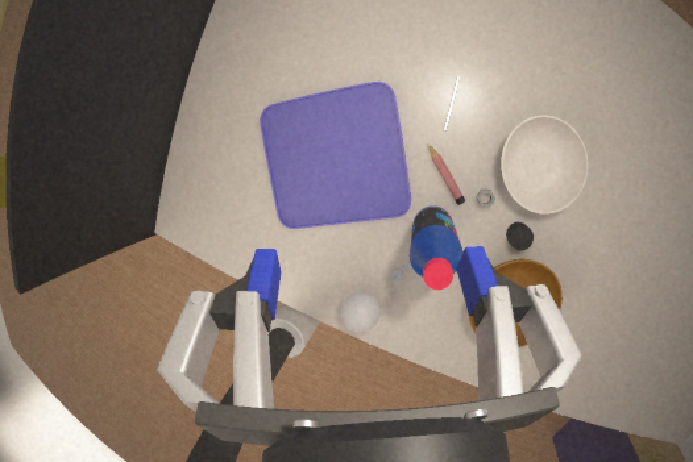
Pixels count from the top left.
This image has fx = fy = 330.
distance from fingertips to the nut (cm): 41.8
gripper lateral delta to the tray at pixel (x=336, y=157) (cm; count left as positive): 1.2
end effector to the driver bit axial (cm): 38.0
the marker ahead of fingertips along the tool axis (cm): 32.0
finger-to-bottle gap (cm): 25.5
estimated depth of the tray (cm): 51.4
